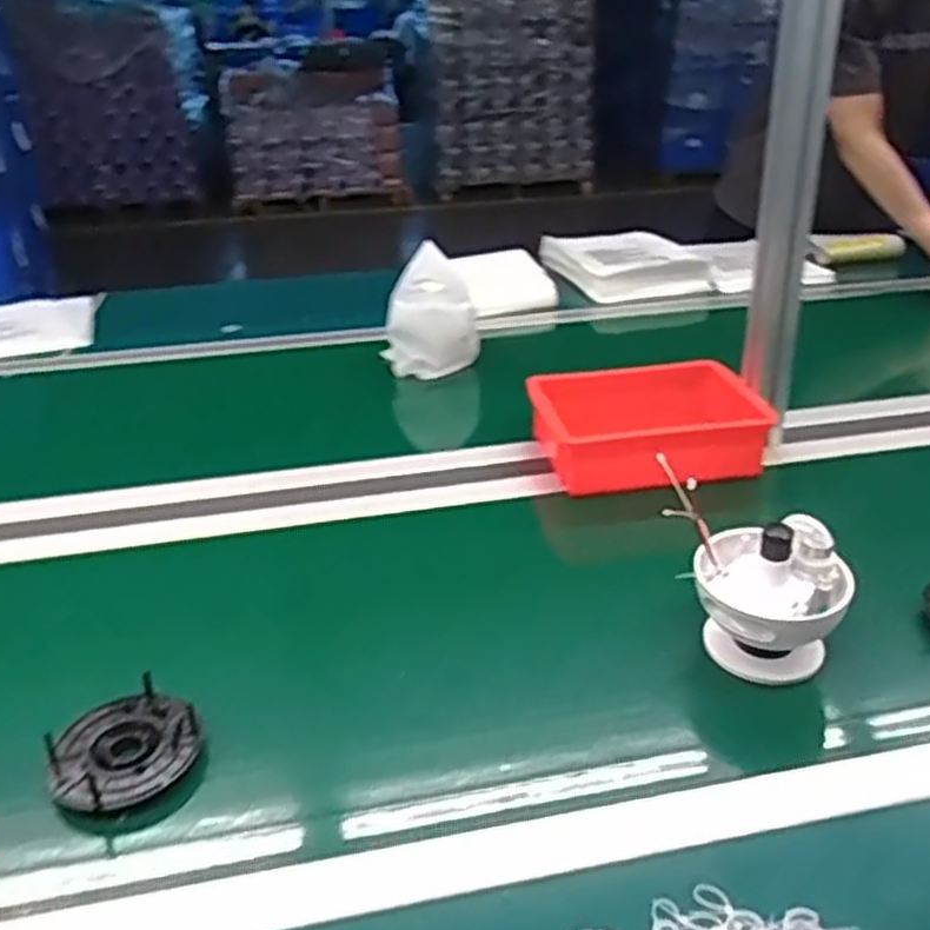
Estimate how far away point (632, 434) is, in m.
0.98
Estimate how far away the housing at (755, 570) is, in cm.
73.6
